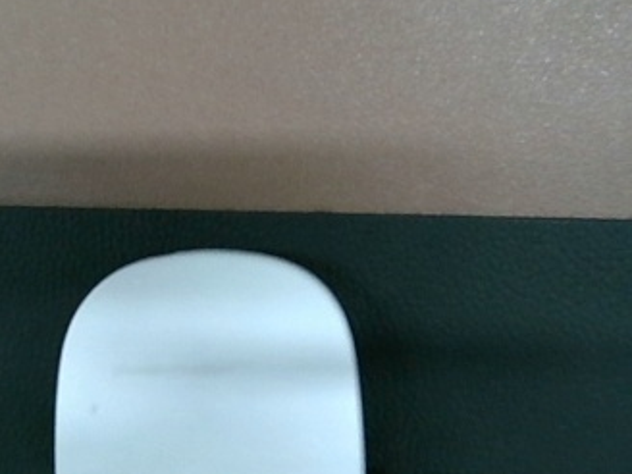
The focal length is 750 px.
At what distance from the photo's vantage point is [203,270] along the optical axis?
0.457ft

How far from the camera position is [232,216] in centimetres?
14.9

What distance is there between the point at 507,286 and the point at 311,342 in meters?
0.042

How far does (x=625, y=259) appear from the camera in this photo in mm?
150

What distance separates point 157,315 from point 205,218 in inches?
0.90

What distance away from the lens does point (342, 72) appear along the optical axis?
144 millimetres

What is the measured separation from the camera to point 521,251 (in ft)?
0.491

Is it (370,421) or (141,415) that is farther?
(370,421)

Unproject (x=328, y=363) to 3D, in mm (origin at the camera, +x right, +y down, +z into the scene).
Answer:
(2, 23, 138)

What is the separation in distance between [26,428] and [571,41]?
136mm

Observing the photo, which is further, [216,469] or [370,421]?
[370,421]

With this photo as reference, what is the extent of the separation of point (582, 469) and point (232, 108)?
0.103 meters

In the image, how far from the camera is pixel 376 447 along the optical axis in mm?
158

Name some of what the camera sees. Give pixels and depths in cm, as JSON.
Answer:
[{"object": "white mouse", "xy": [209, 438], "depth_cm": 13.6}, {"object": "black mat", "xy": [609, 361], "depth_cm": 15.4}]

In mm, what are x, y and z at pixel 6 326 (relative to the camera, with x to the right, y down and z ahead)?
(-65, 19, 153)

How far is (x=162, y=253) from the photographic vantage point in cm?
15.0

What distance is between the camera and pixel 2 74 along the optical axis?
0.473 feet
